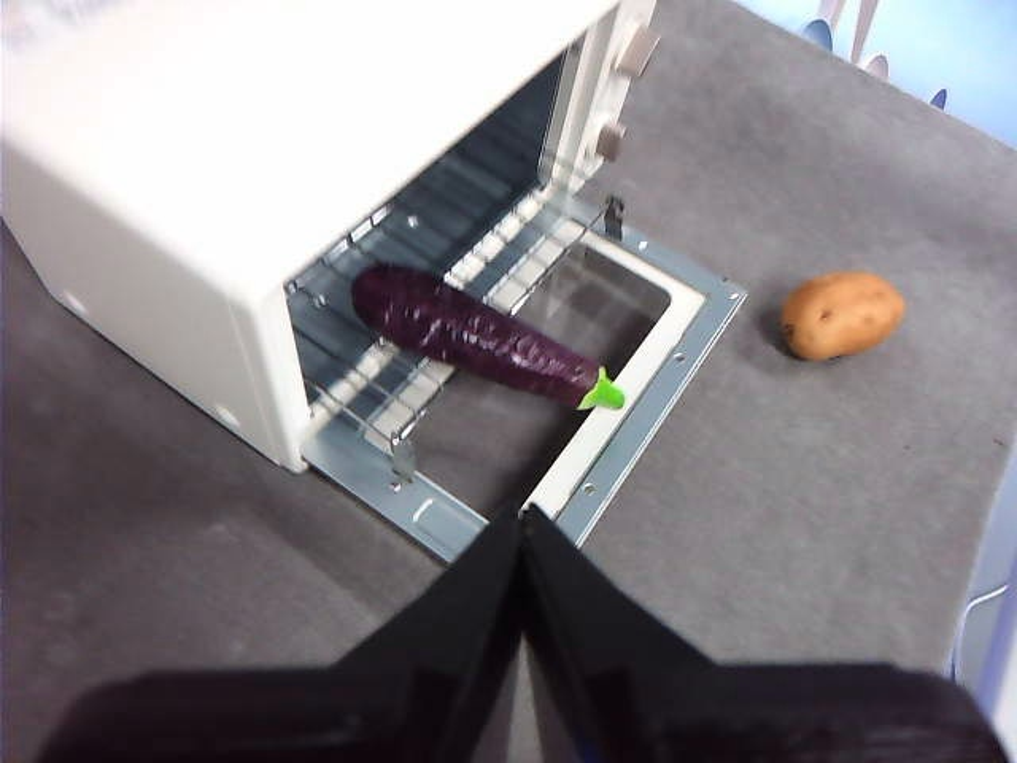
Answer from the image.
Prompt: What's the actual width across the potato at (839, 313)?
Response: Maybe 0.062 meters.

Prompt: Looking at this photo, what's the depth of the potato at (839, 313)?
Response: Approximately 0.520 meters.

Prompt: The potato at (839, 313): how long?
Response: About 0.090 meters, I think.

